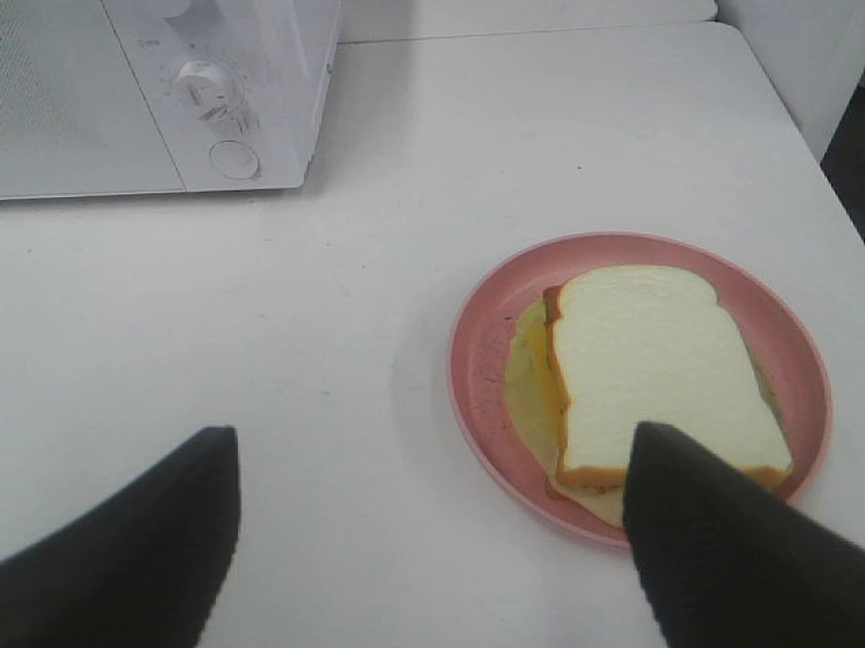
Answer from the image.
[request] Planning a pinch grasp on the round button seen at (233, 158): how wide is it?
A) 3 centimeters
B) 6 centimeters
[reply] A
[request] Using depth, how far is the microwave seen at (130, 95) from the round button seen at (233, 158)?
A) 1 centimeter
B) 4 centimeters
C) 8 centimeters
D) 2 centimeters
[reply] C
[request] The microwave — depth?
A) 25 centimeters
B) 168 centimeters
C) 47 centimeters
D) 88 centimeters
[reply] C
